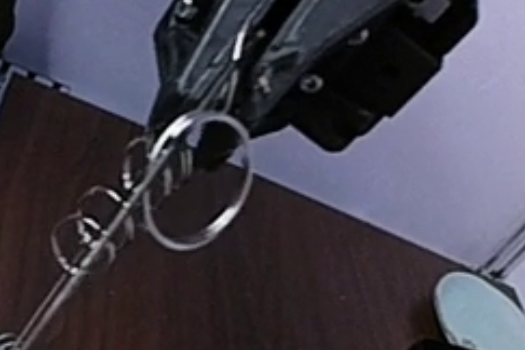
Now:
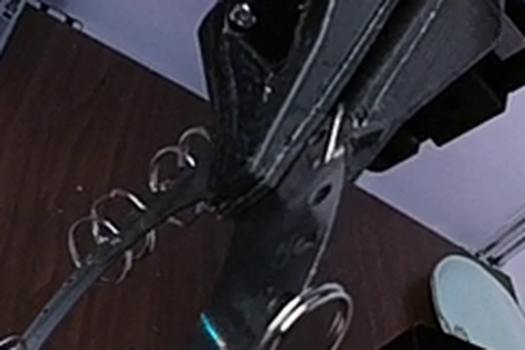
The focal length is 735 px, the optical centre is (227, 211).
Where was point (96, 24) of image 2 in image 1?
[81, 87]
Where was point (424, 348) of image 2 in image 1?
out of view
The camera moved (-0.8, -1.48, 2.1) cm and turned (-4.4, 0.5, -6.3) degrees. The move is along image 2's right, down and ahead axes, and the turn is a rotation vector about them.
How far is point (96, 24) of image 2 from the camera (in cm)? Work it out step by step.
Match in image 1: (81, 87)
Lens distortion: too large to triangulate
Depth ≈ 75.7 cm
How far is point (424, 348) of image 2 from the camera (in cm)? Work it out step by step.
Match in image 1: out of view, so can't triangulate
Depth ≈ 62.6 cm
